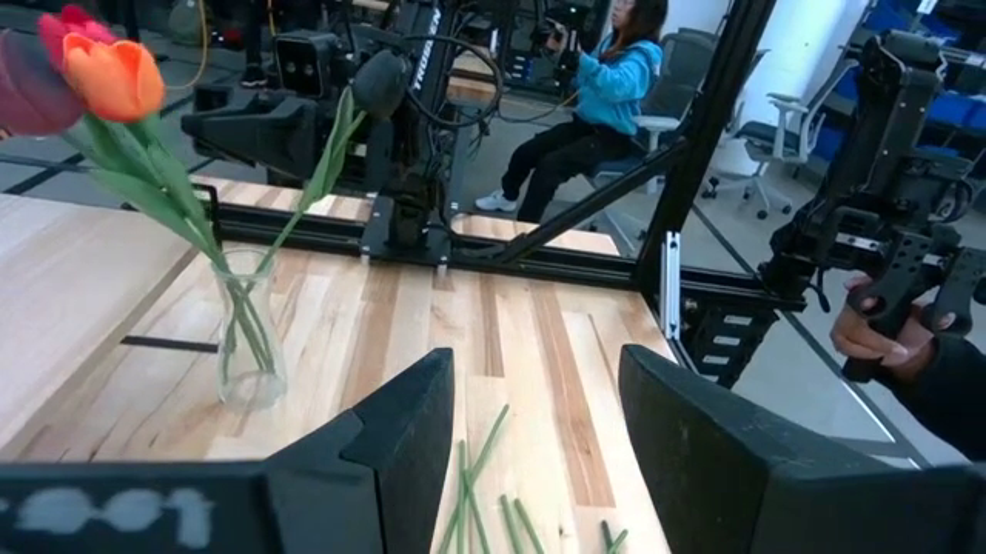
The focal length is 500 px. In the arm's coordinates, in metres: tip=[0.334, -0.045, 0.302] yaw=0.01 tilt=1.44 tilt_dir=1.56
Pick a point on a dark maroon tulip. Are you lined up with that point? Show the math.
Dark maroon tulip: at (42, 106)
Where the gripper would land if lowered vertically: below the picture
Offset right in the picture ≈ -0.236 m
Offset up in the picture ≈ 0.166 m
Picture right, in the arm's axes = (cos(yaw), sin(yaw)) = (cos(0.01), sin(0.01)) = (1.000, 0.010)
Picture up, in the arm's axes = (-sin(yaw), cos(yaw)) = (-0.010, 1.000)
Move = offset right × picture right + offset up × picture up = -0.236 × (1.000, 0.010) + 0.166 × (-0.010, 1.000) = (-0.238, 0.164) m
New position = tip + move = (0.334, -0.045) + (-0.238, 0.164) = (0.096, 0.119) m
Distance to move = √((-0.238)² + 0.164²) = 0.289 m
Lined up (within 0.02 m)? 0.289 ≥ 0.02, so no
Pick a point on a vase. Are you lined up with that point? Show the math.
Vase: at (251, 356)
Where the gripper would land if lowered vertically: below the picture
Offset right in the picture ≈ -0.201 m
Offset up in the picture ≈ 0.301 m
Picture right, in the arm's axes = (cos(yaw), sin(yaw)) = (cos(0.01), sin(0.01)) = (1.000, 0.010)
Picture up, in the arm's axes = (-sin(yaw), cos(yaw)) = (-0.010, 1.000)
Move = offset right × picture right + offset up × picture up = -0.201 × (1.000, 0.010) + 0.301 × (-0.010, 1.000) = (-0.204, 0.299) m
New position = tip + move = (0.334, -0.045) + (-0.204, 0.299) = (0.130, 0.254) m
Distance to move = √((-0.204)² + 0.299²) = 0.362 m
Lined up (within 0.02 m)? 0.362 ≥ 0.02, so no
